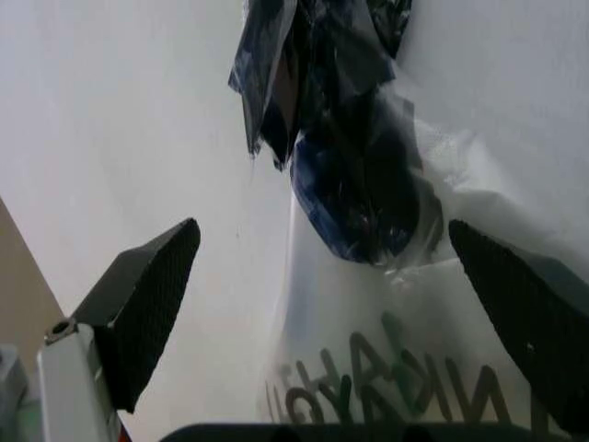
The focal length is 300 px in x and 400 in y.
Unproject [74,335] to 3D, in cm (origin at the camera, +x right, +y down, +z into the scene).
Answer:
(-4.9, 1.9, 6.7)

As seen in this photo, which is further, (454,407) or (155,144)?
(155,144)

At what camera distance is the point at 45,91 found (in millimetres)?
365

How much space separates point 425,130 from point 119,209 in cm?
34.8

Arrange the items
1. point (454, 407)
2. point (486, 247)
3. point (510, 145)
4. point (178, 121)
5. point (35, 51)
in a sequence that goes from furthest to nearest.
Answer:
1. point (35, 51)
2. point (178, 121)
3. point (454, 407)
4. point (510, 145)
5. point (486, 247)

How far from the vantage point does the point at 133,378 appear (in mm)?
77

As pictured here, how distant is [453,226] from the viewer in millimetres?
119

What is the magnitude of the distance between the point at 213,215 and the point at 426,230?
177mm

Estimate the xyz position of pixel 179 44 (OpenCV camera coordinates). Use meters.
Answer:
(-0.083, -0.098, 0.218)

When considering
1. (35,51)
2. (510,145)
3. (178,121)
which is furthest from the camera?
(35,51)

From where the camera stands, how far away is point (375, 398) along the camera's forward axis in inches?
6.88

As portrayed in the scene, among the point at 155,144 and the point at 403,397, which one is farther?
the point at 155,144

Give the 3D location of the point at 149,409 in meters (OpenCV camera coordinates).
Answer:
(-0.252, 0.246, 0.524)

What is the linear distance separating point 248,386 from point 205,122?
0.20 metres

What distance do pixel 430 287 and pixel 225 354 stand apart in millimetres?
235

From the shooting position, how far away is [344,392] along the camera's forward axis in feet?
0.58

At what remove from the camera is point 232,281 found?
10.62 inches

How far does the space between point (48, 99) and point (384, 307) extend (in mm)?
435

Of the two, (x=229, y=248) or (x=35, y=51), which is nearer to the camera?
(x=229, y=248)

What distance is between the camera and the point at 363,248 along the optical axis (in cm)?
15.6

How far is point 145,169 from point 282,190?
0.17 metres

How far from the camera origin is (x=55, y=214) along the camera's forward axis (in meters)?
0.48

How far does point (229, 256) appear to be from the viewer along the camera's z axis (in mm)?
262
